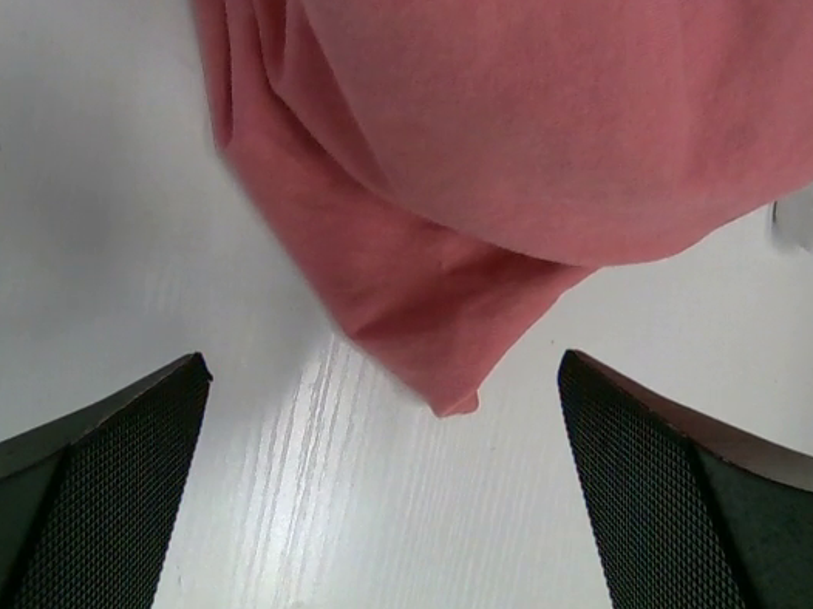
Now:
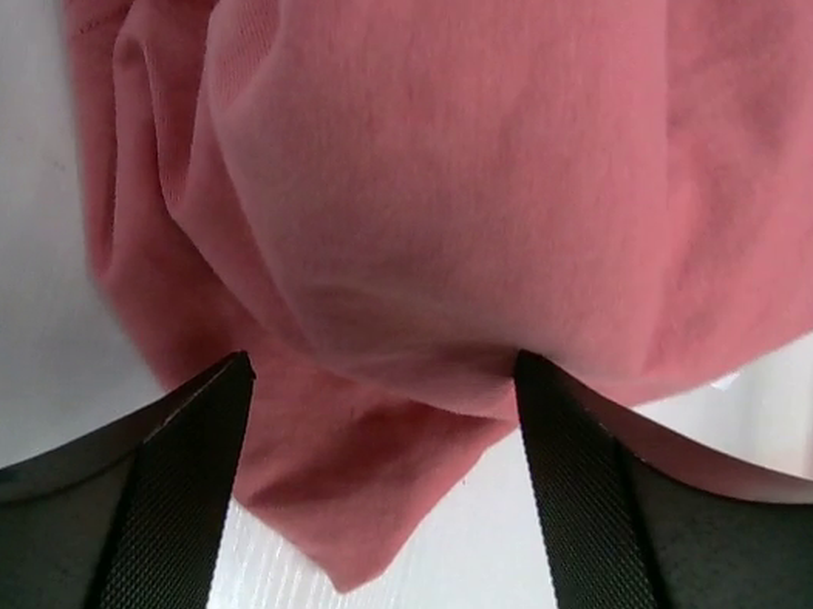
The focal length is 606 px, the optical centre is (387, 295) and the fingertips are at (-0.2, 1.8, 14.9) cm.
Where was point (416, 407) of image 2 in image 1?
[493, 257]
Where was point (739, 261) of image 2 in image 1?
[778, 70]
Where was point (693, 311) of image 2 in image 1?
[732, 123]
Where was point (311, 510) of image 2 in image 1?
[405, 342]
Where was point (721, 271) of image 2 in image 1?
[758, 81]
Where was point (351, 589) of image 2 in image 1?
[446, 409]
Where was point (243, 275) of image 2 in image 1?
[334, 135]
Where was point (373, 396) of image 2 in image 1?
[455, 252]
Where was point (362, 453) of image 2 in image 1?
[449, 295]
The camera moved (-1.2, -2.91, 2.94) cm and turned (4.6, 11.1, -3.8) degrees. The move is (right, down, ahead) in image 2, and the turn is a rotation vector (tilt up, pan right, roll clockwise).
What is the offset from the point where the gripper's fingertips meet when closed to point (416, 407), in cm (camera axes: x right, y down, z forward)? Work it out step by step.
Match in image 1: (493, 257)
Lens distortion: small
Without the rotation = (493, 257) rotated by (-4.6, -11.1, 3.8) degrees = (375, 309)
Shift in y = 309 - 407 = -98 px
Pixels from centre = 309 - 295 = 14 px
Depth = (focal length · move down - pixels from centre · move ahead) / shift = (606 · (-2.91) - 14 · 2.94) / (-98) = (-1763.46 - 41.16) / (-98) = -1804.62 / (-98) = 18.4 cm
Right of the camera = (x - centre x) · depth / focal length = (416 - 387) · 18.4 / 606 = 0.9 cm
Down from the camera = (y - centre y) · depth / focal length = (407 - 295) · 18.4 / 606 = 3.4 cm
From the fingertips = (right, down, depth) - fingertips = (0.9, 3.4, 18.4) - (-0.2, 1.8, 14.9) = (1.1, 1.6, 3.5) cm
Would the fingertips close on that exact spot? no
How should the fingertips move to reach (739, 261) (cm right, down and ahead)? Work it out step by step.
Match in image 1: (778, 70)
Lens distortion: small
Without the rotation = (778, 70) rotated by (-4.6, -11.1, 3.8) degrees = (632, 162)
Shift in x = 632 - 739 = -107 px
Pixels from centre = 632 - 387 = 245 px
Depth = (focal length · move right - pixels from centre · move ahead) / shift = (606 · (-1.2) - 245 · 2.94) / (-107) = (-727.2 - 720.3) / (-107) = -1447.5 / (-107) = 13.5 cm
Right of the camera = (x - centre x) · depth / focal length = (739 - 387) · 13.5 / 606 = 7.8 cm
Down from the camera = (y - centre y) · depth / focal length = (261 - 295) · 13.5 / 606 = -0.8 cm
From the fingertips = (right, down, depth) - fingertips = (7.8, -0.8, 13.5) - (-0.2, 1.8, 14.9) = (8.0, -2.6, -1.4) cm
Would the fingertips close on that exact spot? no
